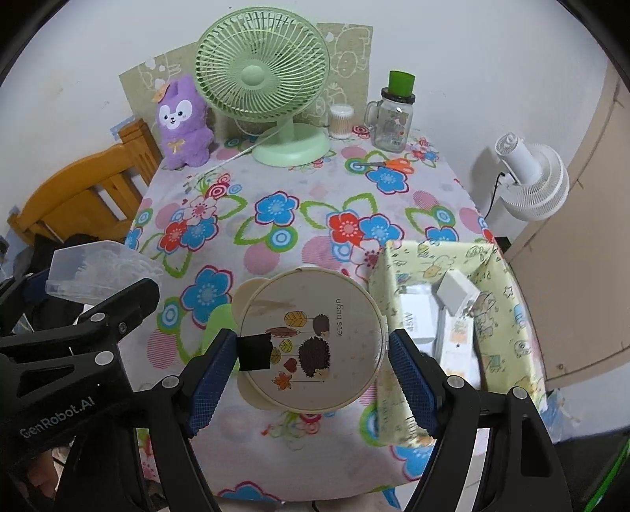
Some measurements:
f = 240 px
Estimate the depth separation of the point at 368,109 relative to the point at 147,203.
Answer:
About 79 millimetres.
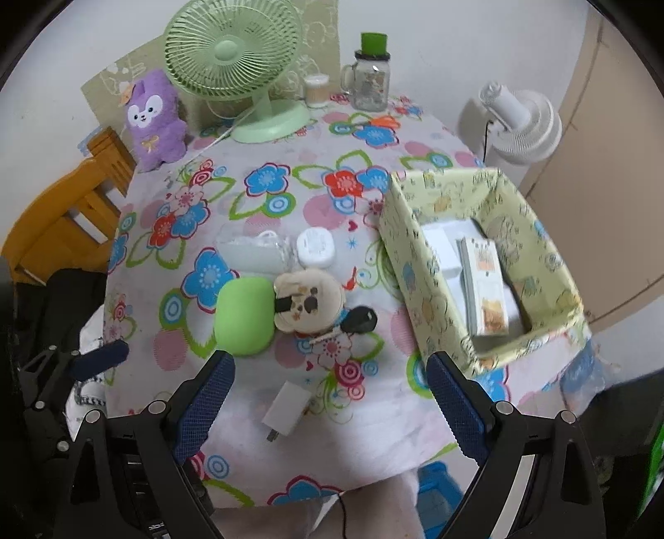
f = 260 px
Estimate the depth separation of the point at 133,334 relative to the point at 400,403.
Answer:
About 42 millimetres.
